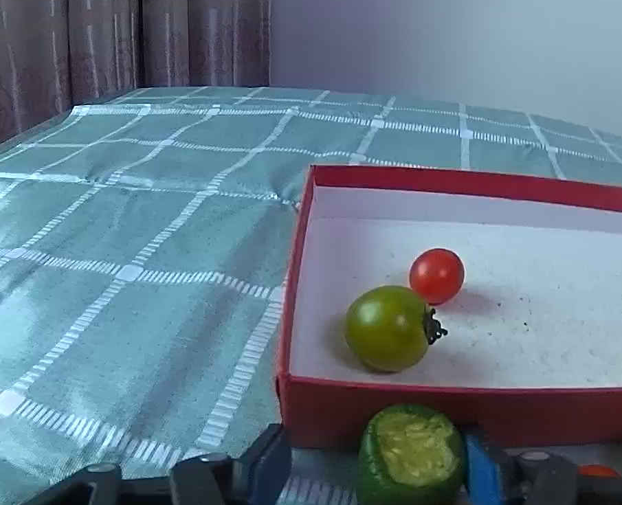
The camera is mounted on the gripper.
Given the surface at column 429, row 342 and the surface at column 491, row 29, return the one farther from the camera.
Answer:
surface at column 491, row 29
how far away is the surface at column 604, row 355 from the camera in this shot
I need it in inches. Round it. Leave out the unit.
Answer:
8
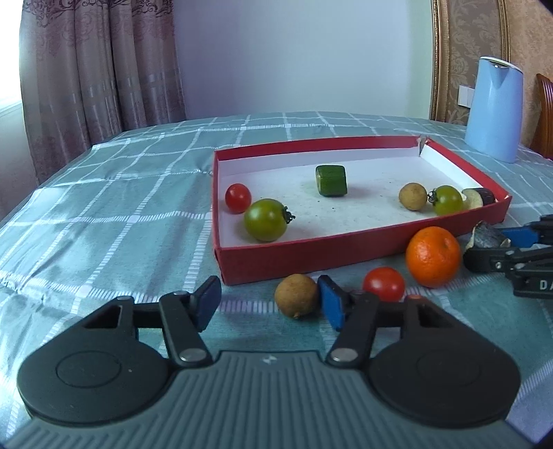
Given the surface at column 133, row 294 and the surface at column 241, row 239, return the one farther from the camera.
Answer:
surface at column 241, row 239
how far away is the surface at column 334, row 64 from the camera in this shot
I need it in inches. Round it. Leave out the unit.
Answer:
39
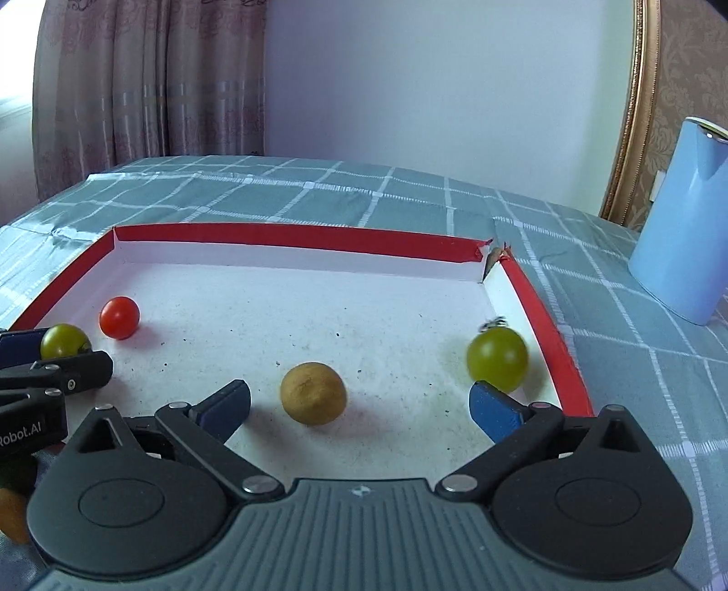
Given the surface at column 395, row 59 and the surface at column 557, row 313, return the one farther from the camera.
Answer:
surface at column 395, row 59
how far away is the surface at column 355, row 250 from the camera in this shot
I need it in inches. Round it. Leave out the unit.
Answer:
10
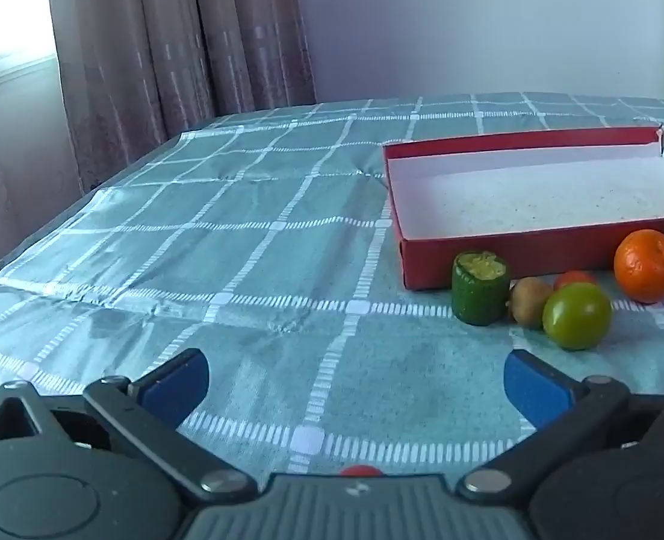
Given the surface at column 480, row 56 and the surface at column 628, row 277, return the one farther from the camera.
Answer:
surface at column 480, row 56
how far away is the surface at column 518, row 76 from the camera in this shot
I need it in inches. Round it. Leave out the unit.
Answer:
44
